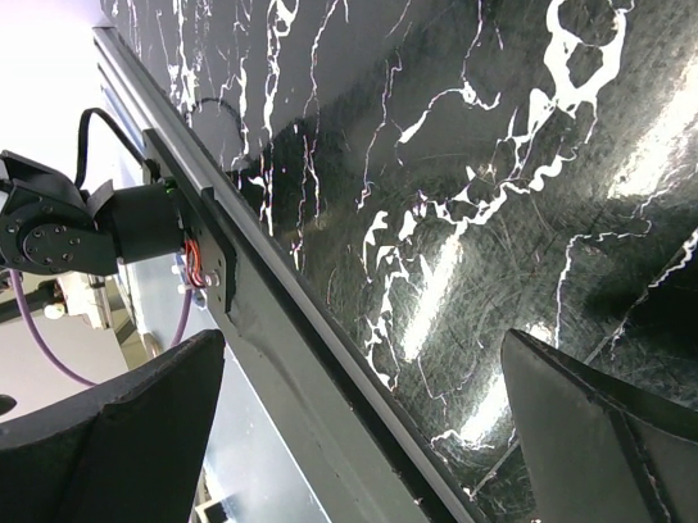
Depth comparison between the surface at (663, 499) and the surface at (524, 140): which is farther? surface at (524, 140)
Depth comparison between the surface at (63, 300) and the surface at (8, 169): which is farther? surface at (63, 300)
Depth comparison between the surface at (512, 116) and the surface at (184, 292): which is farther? surface at (184, 292)
